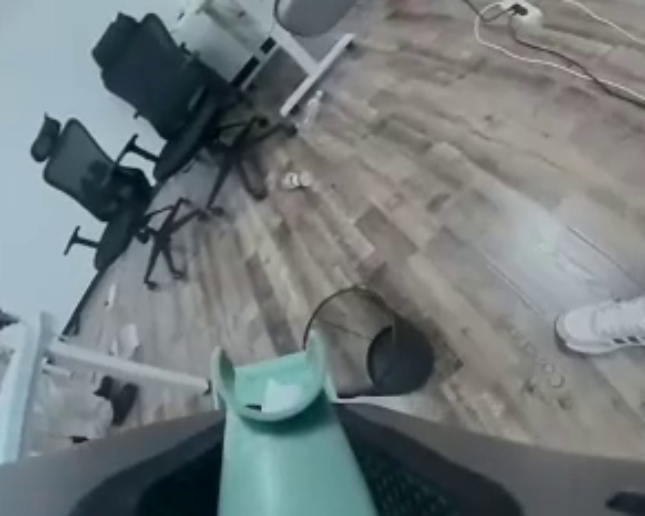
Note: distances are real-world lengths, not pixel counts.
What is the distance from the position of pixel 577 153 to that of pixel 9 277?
442.0 cm

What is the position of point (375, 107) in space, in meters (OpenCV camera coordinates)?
(0.236, -0.644, 1.355)

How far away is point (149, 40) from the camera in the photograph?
1485mm

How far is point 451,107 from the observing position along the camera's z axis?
109.7 cm

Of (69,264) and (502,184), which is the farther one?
(69,264)

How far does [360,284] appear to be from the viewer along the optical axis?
1.063 metres

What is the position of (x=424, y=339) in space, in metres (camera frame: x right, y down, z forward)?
(0.255, 0.205, 0.816)

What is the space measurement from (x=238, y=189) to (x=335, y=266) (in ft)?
3.176

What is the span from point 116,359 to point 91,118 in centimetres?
229.2

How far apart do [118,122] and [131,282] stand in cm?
137.2

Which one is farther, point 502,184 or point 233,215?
point 233,215

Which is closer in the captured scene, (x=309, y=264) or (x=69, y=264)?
(x=309, y=264)

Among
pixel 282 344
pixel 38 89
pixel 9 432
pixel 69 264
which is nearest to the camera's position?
pixel 9 432

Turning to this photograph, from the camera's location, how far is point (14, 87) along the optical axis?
5.955ft

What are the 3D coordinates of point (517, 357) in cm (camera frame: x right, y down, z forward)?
(44.6, 22.8, 70.4)

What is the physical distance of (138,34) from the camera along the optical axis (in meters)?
1.462

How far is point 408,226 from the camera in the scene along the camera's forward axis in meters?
1.026

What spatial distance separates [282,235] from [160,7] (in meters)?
2.192

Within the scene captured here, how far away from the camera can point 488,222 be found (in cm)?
87.0

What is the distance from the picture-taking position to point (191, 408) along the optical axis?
135.0 cm

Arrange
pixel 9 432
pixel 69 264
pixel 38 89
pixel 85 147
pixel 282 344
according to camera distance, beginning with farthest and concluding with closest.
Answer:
pixel 69 264
pixel 38 89
pixel 85 147
pixel 282 344
pixel 9 432

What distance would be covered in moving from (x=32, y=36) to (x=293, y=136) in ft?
7.409

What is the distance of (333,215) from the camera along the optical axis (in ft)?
4.130
